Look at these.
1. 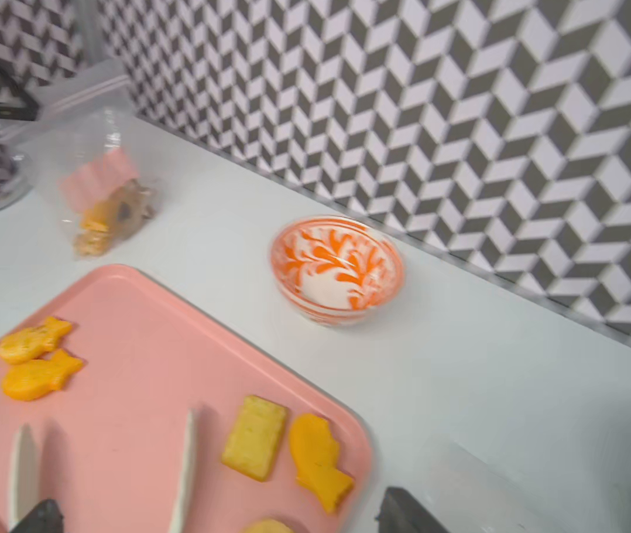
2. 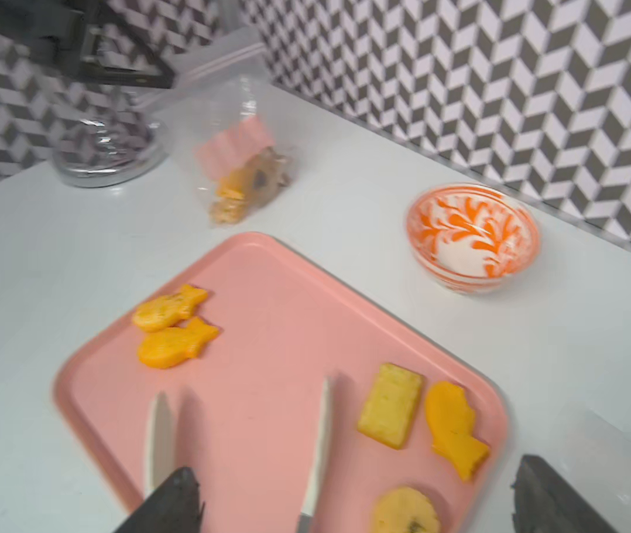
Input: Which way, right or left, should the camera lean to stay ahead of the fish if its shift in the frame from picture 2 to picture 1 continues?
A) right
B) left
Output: B)
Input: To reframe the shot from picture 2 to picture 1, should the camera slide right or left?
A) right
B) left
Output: A)
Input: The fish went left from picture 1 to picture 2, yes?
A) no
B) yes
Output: A)
